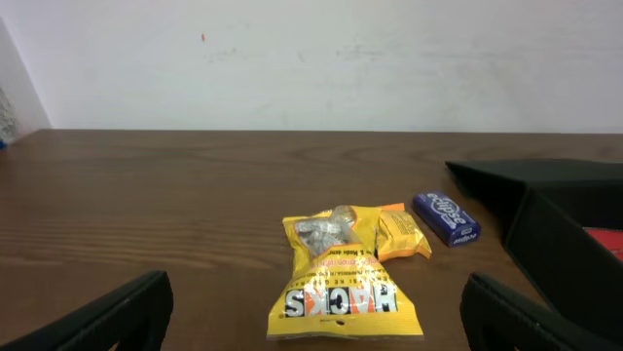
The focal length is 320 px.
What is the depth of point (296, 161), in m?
0.511
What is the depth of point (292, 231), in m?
0.325
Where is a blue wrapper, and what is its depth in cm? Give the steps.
Location: (453, 224)
Edges: (421, 193), (470, 241)
Size in pixels = √((470 - 421)² + (241 - 193)²) = 69 px
True size ≈ 7.6 cm
Distance = focal length × true size / size in pixels = 320 × 7.6 / 69 = 35.2 cm
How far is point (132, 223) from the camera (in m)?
0.376
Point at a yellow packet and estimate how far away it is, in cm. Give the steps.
Location: (401, 239)
Edges: (377, 236), (422, 233)
Size in pixels = √((422 - 377)² + (236 - 233)²) = 45 px
True size ≈ 4.8 cm
Distance = focal length × true size / size in pixels = 320 × 4.8 / 45 = 34.1 cm
